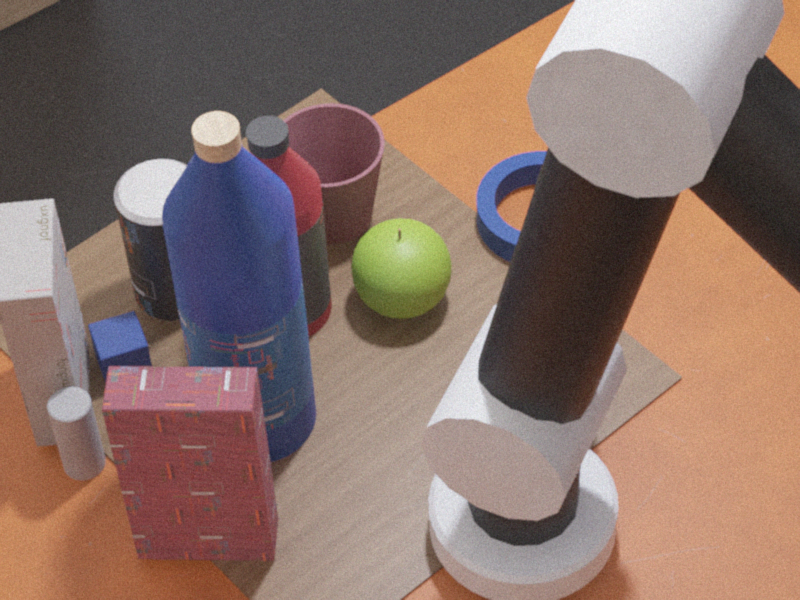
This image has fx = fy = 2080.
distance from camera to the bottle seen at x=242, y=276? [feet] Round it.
The camera is 4 feet from the bottle seen at x=242, y=276.

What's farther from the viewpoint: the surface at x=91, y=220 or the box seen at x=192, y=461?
The surface at x=91, y=220, by depth.

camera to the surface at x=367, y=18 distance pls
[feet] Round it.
It's roughly 10 feet from the lens.

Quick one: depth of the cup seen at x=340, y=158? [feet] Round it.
Looks like 6 feet.

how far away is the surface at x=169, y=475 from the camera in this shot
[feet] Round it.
Its depth is about 5 feet.

